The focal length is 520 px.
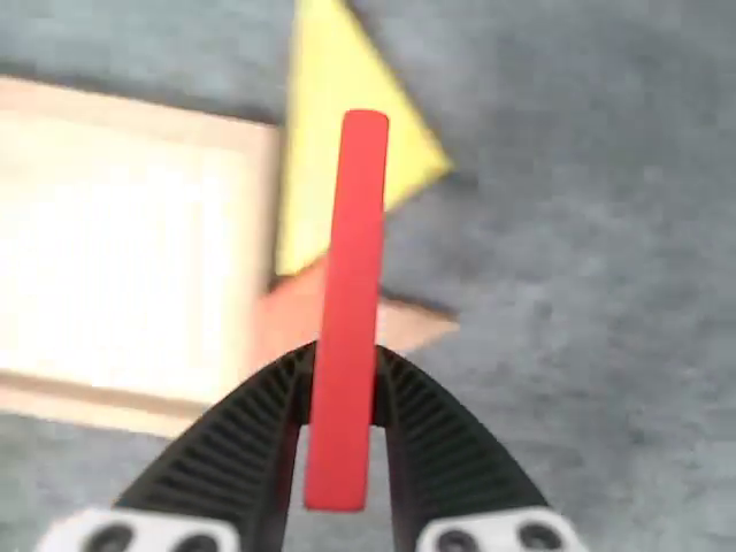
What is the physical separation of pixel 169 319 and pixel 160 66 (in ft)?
0.277

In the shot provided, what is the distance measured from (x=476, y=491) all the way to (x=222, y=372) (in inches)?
5.24

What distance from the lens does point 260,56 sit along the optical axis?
16.2cm

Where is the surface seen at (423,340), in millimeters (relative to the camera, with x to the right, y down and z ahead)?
(16, 23, 182)

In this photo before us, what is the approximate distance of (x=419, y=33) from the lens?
0.160m

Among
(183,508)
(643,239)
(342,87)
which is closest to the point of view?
(183,508)

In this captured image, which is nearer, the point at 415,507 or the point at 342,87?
the point at 415,507

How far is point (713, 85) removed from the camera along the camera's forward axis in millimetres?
165

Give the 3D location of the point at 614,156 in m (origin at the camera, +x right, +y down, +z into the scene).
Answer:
(0.077, -0.039, 0.171)

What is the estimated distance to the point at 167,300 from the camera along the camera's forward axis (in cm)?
18.4

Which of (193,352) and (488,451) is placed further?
(193,352)

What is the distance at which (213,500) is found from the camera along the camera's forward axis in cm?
7.9

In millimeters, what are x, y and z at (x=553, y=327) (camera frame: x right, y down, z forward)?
(64, 19, 190)

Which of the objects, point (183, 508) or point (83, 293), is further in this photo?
point (83, 293)

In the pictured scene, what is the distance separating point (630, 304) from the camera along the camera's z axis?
0.616 feet

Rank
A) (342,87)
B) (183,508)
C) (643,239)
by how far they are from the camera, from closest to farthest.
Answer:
(183,508)
(342,87)
(643,239)

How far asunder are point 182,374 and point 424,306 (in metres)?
0.093

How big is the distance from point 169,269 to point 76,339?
0.046 metres

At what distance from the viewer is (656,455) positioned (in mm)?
209

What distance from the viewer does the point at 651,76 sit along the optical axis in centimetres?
16.4

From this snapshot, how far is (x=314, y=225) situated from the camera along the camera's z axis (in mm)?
171

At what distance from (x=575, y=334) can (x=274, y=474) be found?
0.139 meters
